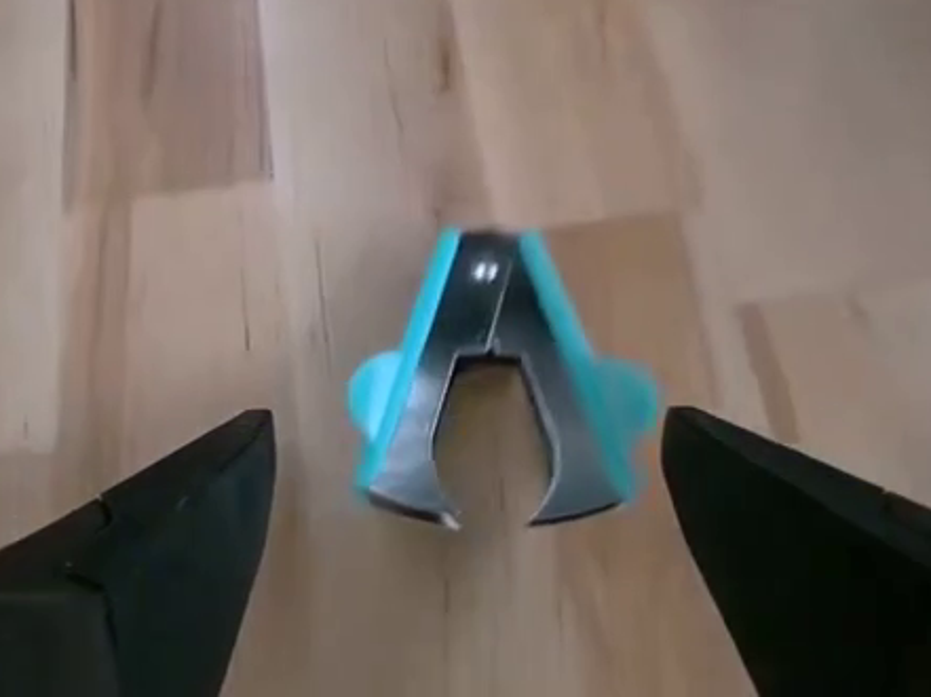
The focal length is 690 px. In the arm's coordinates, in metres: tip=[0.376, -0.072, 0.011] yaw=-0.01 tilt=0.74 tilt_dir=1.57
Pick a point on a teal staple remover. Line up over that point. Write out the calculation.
Teal staple remover: pixel (522, 330)
Spot straight below the gripper: (473, 455)
Gap right in the image ≈ 0.008 m
Gap up in the image ≈ 0.019 m
Image right, in the arm's axes = (cos(yaw), sin(yaw)) = (cos(-0.01), sin(-0.01)) = (1.000, -0.010)
Image up, in the arm's axes = (-sin(yaw), cos(yaw)) = (0.010, 1.000)
Move = gap right × image right + gap up × image up = 0.008 × (1.000, -0.010) + 0.019 × (0.010, 1.000) = (0.008, 0.019) m
Goal = tip + move = (0.376, -0.072) + (0.008, 0.019) = (0.384, -0.053) m
Length of the move = √(0.008² + 0.019²) = 0.021 m
Lined up before moving (within 0.02 m)? 0.021 ≥ 0.02, so no
